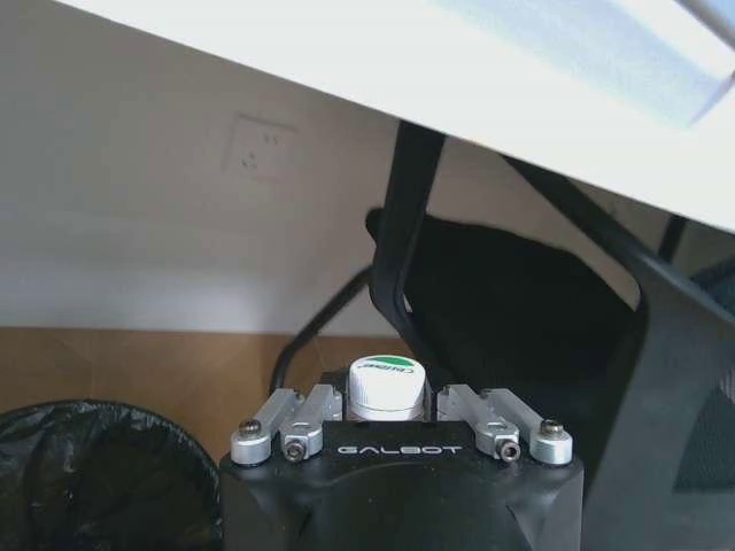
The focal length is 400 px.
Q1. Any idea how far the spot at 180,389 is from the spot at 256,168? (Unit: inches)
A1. about 15.1 in

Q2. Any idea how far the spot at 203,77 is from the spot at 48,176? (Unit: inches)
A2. about 9.4 in

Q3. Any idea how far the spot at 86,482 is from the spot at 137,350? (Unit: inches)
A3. about 13.7 in

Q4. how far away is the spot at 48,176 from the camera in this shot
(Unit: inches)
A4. about 19.7 in

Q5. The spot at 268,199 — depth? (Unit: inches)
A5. about 23.9 in

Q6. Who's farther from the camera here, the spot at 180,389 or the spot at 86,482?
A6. the spot at 180,389

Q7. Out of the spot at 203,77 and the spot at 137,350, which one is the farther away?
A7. the spot at 137,350

